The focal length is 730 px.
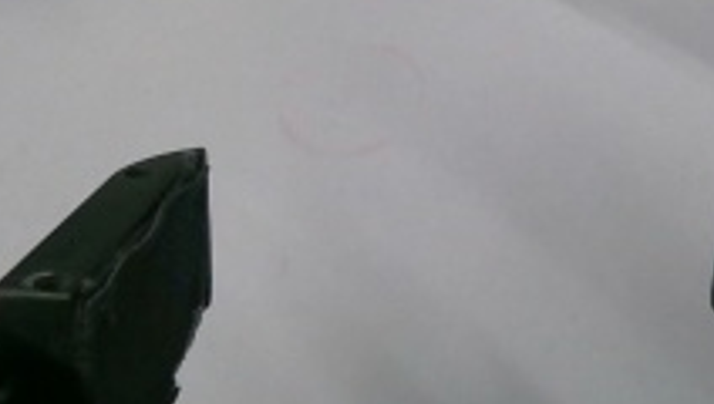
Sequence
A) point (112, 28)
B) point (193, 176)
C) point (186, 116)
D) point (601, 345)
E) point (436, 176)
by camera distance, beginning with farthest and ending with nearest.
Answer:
point (112, 28) → point (186, 116) → point (436, 176) → point (601, 345) → point (193, 176)

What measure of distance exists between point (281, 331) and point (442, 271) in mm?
37

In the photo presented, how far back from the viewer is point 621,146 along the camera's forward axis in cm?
16.8

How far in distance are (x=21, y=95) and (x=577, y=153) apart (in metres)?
0.160

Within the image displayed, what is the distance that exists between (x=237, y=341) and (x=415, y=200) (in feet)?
0.165

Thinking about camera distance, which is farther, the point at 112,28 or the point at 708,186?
the point at 112,28

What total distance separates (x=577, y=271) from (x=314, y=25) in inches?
4.20

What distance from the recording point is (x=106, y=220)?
0.251 ft

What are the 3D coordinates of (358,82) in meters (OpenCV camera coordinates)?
(0.001, -0.032, 0.196)

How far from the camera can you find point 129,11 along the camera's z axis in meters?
0.234

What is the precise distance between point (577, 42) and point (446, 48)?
3.5cm

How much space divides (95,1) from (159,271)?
0.188m

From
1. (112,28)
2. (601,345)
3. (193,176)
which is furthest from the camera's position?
(112,28)

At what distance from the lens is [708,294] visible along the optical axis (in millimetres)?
144

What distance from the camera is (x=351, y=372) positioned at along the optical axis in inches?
5.92

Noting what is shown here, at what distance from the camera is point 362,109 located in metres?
0.191

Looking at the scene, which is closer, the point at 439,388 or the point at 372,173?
the point at 439,388

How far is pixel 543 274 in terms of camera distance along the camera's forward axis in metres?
0.154

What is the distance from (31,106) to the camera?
216 millimetres

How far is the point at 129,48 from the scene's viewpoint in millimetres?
222

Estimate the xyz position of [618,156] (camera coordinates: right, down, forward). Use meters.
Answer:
(0.061, -0.011, 0.167)

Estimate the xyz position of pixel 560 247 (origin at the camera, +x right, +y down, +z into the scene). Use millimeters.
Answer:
(44, 10, 157)

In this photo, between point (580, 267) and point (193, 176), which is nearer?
point (193, 176)
